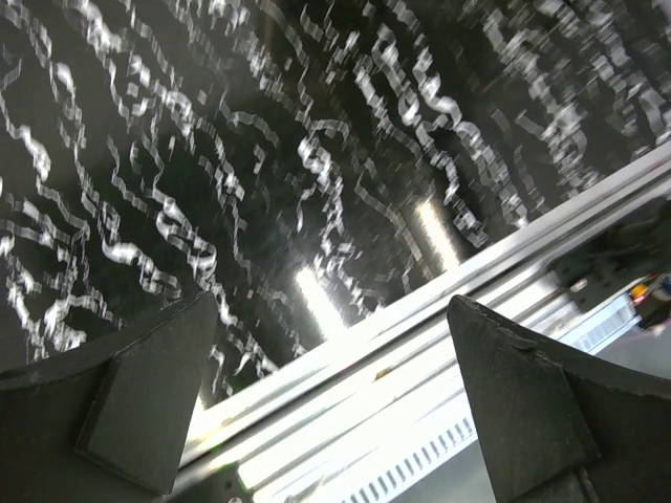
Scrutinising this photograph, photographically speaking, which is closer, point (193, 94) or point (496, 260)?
point (193, 94)

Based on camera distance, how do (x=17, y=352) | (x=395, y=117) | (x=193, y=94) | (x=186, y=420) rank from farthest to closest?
(x=395, y=117), (x=193, y=94), (x=17, y=352), (x=186, y=420)

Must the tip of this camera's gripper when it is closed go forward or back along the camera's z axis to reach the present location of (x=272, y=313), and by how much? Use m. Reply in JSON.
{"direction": "forward", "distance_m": 0.266}

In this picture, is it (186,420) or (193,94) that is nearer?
(186,420)

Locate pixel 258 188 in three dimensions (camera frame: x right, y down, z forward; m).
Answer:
(-0.083, -0.071, 0.430)

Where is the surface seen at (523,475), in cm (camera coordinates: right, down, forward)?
(4.3, 5.1, 9.4)

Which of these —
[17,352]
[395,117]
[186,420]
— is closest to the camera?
[186,420]

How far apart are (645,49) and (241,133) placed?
0.557 m

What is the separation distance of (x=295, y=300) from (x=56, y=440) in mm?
355

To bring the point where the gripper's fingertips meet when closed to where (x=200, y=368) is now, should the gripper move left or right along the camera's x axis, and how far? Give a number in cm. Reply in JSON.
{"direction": "left", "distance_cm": 4.4}

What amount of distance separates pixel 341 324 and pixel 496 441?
0.322 meters

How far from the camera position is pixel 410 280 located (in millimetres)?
448

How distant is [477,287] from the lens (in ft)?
1.532

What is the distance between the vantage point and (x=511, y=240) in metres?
0.478

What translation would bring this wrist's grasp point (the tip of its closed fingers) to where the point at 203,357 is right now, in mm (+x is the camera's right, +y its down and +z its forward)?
(-44, 16, -7)

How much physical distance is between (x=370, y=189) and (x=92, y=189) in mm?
283

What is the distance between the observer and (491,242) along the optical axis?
0.472 meters

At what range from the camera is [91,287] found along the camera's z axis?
38.7 centimetres

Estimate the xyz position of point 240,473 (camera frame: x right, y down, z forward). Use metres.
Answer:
(-0.093, 0.210, 0.390)

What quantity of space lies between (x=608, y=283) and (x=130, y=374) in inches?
21.16

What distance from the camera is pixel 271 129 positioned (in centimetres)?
44.0

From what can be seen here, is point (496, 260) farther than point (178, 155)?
Yes

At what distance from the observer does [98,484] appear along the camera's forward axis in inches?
3.13

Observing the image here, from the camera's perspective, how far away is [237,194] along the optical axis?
42.5 cm

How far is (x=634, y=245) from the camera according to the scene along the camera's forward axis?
0.451m

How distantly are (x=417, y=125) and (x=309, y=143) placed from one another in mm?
130

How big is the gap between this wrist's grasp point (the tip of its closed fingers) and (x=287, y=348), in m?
0.280
